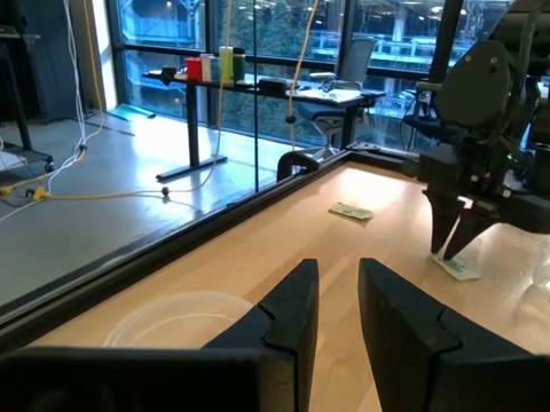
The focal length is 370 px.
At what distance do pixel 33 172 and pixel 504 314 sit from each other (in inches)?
133.08

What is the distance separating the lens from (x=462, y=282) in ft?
1.34

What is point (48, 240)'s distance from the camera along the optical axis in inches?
84.09

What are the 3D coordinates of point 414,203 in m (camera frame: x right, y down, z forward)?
(0.237, -0.005, 0.617)

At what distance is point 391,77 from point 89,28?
336.8 centimetres

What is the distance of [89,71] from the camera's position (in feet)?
14.54

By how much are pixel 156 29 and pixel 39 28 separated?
1.12 metres

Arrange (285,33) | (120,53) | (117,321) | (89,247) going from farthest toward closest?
(120,53) → (285,33) → (89,247) → (117,321)

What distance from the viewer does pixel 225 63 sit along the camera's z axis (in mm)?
2338

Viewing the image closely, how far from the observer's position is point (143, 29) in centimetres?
432.3

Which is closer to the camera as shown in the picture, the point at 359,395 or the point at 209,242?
the point at 359,395

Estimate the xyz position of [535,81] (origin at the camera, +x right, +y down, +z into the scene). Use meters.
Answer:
(0.264, -0.126, 0.359)

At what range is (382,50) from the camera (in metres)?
3.20

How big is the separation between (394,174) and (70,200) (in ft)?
8.16

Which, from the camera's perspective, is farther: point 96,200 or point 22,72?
point 22,72

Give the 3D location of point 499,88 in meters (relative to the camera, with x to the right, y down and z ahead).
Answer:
(0.199, -0.105, 0.318)

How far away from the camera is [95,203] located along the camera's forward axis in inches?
102.39

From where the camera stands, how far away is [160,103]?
4512 millimetres

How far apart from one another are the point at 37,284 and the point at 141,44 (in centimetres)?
347.8

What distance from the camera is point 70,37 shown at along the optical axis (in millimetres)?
3962

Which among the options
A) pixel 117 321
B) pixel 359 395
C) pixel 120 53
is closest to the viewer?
pixel 359 395

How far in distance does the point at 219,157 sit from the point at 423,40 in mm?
2016

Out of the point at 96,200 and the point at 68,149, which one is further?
the point at 68,149
